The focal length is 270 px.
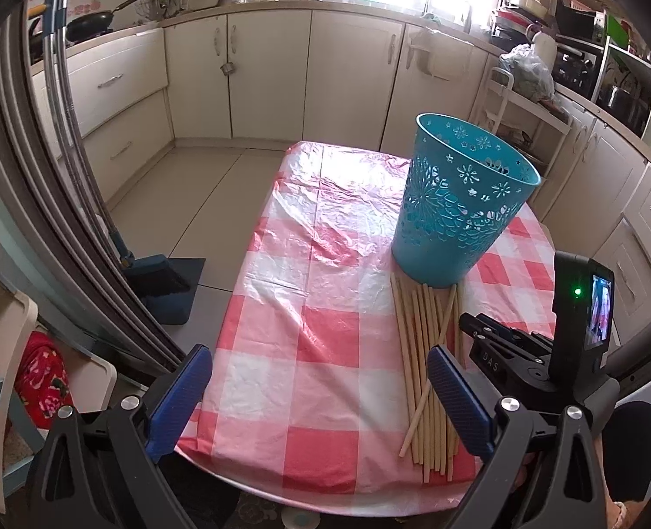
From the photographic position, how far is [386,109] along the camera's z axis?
1014mm

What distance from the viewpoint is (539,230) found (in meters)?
0.397

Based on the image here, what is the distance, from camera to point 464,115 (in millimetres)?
943

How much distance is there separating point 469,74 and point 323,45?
617 mm

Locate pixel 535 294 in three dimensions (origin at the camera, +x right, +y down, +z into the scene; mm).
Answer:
(303, 40, 297)

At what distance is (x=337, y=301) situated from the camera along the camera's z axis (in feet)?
0.853

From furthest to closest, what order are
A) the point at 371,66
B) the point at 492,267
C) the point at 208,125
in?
the point at 208,125
the point at 371,66
the point at 492,267

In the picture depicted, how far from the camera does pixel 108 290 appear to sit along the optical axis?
29.4 cm

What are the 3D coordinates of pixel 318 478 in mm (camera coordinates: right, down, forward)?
(-4, 157, 151)

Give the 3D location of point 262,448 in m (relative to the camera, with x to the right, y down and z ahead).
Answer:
(-0.046, 0.136, 0.161)

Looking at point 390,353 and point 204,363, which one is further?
point 390,353

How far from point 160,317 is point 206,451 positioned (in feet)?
1.926

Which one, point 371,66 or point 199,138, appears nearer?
point 371,66

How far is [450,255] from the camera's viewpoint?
0.241 m

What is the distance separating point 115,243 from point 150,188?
76.1 centimetres

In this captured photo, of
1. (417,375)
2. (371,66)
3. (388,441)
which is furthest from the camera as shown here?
(371,66)

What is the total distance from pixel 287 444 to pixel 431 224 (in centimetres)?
22.2

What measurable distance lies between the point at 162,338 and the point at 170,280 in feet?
0.431

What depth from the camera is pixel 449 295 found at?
0.281 metres

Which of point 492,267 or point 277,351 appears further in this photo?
point 492,267

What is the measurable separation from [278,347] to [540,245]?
46.8 centimetres

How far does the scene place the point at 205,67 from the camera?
89.5 centimetres

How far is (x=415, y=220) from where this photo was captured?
0.246 metres
